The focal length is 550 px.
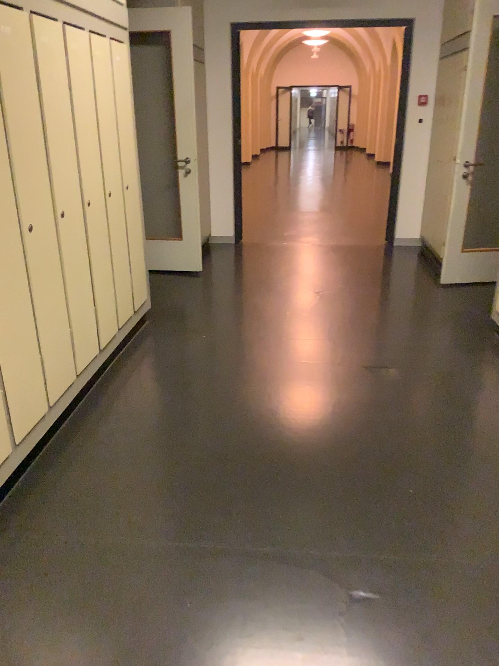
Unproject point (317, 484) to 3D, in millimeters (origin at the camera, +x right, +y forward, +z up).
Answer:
(278, 2227, -639)

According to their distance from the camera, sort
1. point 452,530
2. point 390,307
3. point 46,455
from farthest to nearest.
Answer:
point 390,307 > point 46,455 > point 452,530

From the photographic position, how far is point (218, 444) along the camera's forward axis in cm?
249

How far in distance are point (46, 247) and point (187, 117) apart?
8.98 ft

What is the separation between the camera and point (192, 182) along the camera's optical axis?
4.88 m

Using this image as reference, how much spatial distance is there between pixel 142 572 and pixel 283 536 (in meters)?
0.50

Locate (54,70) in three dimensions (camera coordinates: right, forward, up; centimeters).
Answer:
(-83, 235, 109)

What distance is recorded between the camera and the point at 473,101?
4195 mm

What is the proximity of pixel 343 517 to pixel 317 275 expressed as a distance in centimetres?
314

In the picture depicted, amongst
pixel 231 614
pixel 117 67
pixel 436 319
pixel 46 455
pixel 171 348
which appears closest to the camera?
pixel 231 614

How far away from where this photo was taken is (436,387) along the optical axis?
2.97 m

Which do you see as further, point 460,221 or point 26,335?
point 460,221

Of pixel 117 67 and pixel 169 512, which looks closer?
pixel 169 512

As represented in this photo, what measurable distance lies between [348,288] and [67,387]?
268cm

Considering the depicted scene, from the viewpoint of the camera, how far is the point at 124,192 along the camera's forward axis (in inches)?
129

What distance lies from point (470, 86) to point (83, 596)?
13.9ft

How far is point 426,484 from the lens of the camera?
221 cm

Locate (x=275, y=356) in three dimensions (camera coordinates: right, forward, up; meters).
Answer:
(0.17, 3.36, -0.19)

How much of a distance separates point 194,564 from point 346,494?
26.1 inches

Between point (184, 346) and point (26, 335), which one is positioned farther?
point (184, 346)

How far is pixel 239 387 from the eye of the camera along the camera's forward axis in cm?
299

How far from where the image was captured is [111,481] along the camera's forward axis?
2236 millimetres

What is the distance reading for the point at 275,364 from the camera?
3.26 meters
